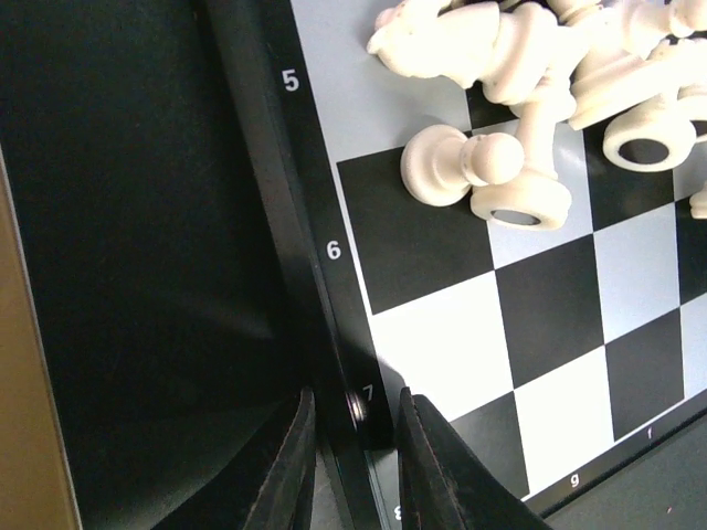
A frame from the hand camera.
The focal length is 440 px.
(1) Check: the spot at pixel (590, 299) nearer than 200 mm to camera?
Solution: Yes
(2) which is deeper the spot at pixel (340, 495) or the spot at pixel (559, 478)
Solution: spot at pixel (559, 478)
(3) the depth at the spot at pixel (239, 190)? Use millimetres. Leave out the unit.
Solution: 86
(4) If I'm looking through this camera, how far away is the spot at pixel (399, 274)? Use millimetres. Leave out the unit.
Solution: 89
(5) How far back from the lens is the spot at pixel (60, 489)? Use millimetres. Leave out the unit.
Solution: 81
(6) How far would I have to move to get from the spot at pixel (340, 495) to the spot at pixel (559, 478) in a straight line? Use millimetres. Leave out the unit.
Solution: 66
